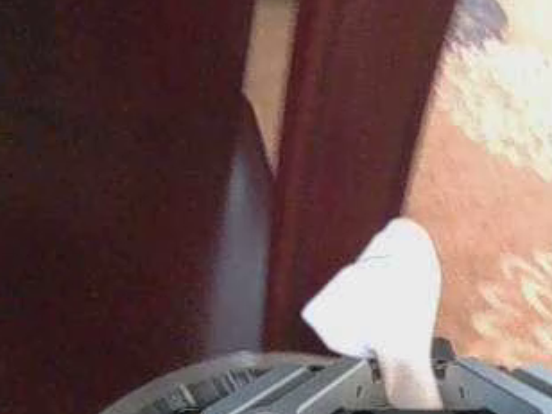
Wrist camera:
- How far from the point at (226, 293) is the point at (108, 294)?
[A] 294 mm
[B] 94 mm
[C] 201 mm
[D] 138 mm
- B
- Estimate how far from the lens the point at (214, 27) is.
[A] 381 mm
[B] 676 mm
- B
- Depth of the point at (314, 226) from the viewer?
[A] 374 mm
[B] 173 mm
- A
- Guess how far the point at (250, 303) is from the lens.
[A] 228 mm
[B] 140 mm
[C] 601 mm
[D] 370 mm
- C
